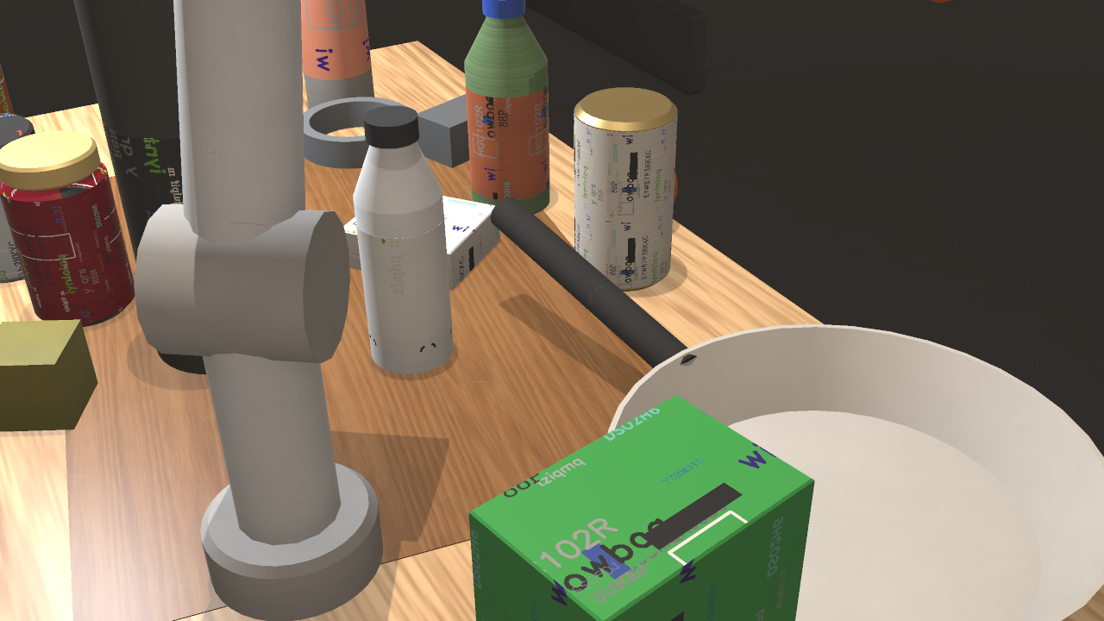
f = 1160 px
- What depth does the camera see the bottle at (402, 247) at?
- It's 65.4 centimetres away.
- Say which is nearer to the lens: the pan at (884, 454) or the can at (625, 184).
- The nearer one is the pan.
- Distance from the jar at (65, 227) to the pan at (884, 454)?
- Close to 50.0 centimetres.
- How far does the surface at (400, 94) lie from the point of view of this shot?
- Depth: 108.4 centimetres.
- Checking: how far is the jar at (65, 227) from my camera right now?
- Approximately 70.7 centimetres.
- distance from the can at (625, 184) to the bottle at (402, 247)?
- approx 15.8 centimetres
- how far away is the surface at (746, 304) from the camera in this shot
- 76.4 centimetres, roughly.
- What's the depth to the surface at (880, 512)?
- Somewhere near 58.6 centimetres.
